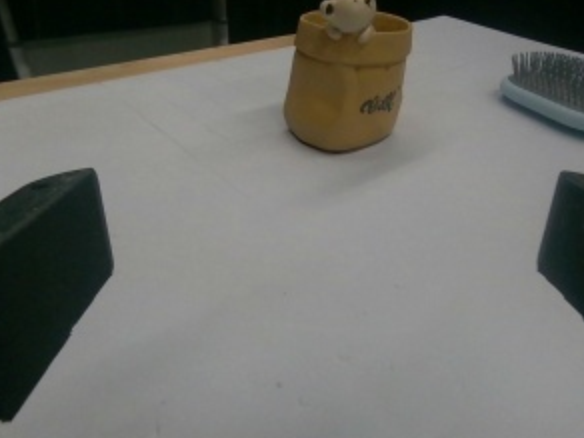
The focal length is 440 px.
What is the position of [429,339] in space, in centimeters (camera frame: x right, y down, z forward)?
(5.5, 4.9, 17.5)

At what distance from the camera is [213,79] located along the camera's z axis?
401mm

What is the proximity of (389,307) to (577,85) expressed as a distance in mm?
292

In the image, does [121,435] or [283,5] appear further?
[283,5]

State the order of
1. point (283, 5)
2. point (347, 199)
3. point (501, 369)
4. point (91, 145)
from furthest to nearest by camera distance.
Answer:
1. point (283, 5)
2. point (91, 145)
3. point (347, 199)
4. point (501, 369)

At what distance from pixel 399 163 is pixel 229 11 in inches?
66.07

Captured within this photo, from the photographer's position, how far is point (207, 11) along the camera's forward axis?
1732 mm

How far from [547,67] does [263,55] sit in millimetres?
276

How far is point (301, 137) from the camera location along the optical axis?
29.9 cm

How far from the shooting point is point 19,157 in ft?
0.90

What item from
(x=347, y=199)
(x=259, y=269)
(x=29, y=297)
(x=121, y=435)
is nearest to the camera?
(x=29, y=297)

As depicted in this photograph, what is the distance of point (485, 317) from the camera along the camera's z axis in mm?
185

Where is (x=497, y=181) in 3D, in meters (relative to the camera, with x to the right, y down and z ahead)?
(0.133, -0.025, 0.277)

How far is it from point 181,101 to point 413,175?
198 mm

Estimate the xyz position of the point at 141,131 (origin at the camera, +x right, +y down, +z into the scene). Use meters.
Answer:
(-0.107, -0.063, 0.310)

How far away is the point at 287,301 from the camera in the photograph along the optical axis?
188 mm

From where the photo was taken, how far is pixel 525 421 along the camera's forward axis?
14.8 centimetres

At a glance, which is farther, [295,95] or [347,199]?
[295,95]

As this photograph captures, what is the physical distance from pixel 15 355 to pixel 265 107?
1.023 ft

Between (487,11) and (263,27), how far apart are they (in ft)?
4.24

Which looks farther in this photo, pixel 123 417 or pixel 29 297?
pixel 123 417

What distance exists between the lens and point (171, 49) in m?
1.72

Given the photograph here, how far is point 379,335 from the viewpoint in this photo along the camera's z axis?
175mm
